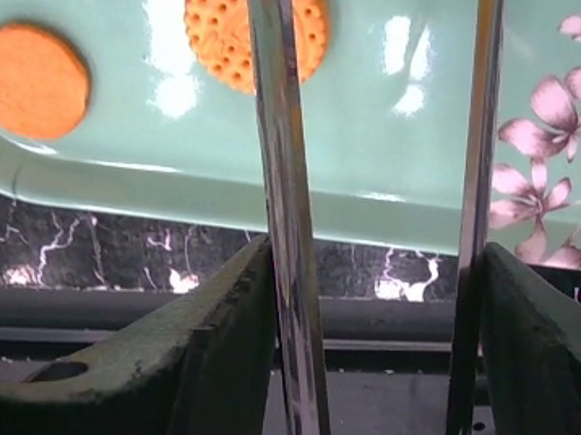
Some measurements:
Question: If I push the orange cookie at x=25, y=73 from its left side, will it move away from the centre or toward the centre of the photo?
Answer: toward the centre

Question: Would the horizontal pixel coordinate of the centre be smaller than that of the orange cookie?
Answer: no

